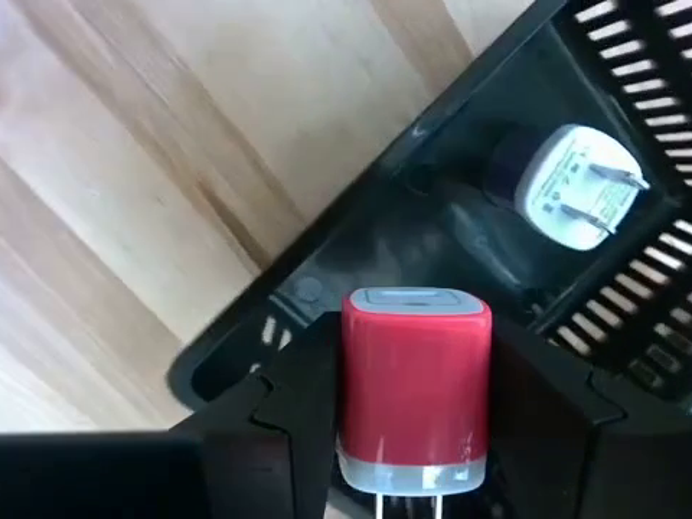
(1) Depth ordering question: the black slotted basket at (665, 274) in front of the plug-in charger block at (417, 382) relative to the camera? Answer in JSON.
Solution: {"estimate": false}
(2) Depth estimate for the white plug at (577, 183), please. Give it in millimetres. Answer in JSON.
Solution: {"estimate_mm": 121}
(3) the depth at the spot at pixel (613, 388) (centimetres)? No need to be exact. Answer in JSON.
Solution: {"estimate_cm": 6}
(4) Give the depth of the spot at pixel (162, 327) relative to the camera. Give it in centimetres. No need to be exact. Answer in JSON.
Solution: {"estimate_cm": 16}
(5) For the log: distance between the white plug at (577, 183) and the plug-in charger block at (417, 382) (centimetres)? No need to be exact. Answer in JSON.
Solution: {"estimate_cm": 7}
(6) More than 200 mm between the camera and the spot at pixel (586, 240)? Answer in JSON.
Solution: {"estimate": false}
